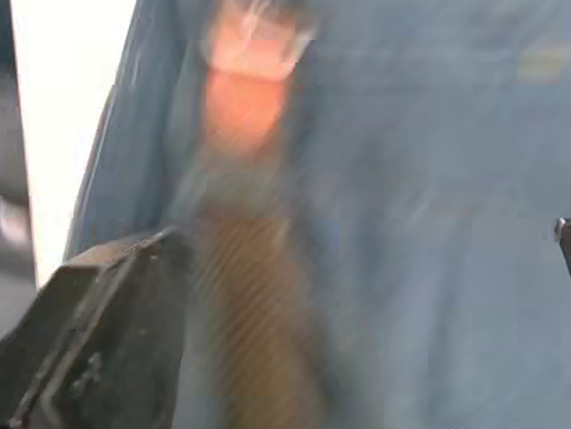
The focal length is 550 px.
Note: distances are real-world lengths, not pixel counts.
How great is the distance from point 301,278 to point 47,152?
126mm

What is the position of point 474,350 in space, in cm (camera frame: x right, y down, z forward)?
(7.0, 5.0, 19.4)

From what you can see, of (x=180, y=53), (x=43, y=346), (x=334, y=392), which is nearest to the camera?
(x=43, y=346)

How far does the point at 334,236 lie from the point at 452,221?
1.89 inches

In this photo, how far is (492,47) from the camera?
242 mm

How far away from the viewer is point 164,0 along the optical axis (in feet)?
0.880

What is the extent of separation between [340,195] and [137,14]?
138mm

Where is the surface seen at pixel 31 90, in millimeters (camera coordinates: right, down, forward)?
(-118, -58, 260)

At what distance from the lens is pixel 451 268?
0.206 meters

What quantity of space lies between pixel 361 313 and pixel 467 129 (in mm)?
93

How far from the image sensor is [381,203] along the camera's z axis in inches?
8.61

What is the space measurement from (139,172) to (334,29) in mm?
111

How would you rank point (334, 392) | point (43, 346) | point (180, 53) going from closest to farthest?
point (43, 346) < point (334, 392) < point (180, 53)

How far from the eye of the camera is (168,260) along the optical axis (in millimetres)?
92

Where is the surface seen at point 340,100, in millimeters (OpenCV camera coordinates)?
(25, -51, 238)

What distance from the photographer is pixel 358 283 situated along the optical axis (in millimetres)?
207

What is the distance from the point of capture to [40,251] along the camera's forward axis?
227mm

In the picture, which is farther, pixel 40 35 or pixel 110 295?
pixel 40 35

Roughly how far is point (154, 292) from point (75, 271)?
0.013m

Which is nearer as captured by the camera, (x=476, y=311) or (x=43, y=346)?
(x=43, y=346)

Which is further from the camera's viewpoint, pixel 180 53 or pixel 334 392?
pixel 180 53

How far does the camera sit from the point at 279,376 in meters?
0.197

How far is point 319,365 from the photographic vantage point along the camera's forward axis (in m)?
0.197
